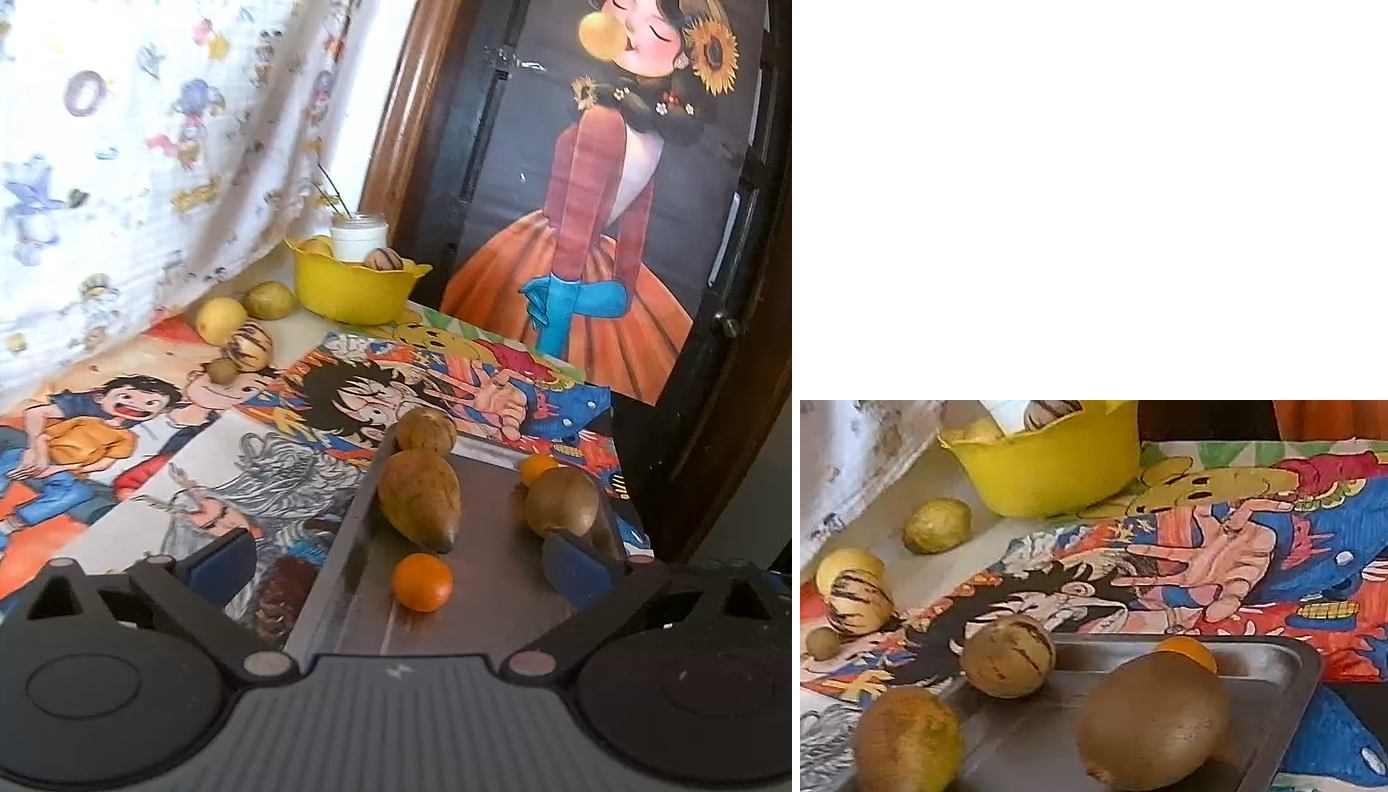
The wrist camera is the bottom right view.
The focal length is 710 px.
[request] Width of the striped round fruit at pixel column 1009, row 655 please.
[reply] 0.047 m
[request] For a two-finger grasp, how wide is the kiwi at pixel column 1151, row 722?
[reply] 0.062 m
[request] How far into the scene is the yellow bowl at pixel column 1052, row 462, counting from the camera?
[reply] 0.615 m
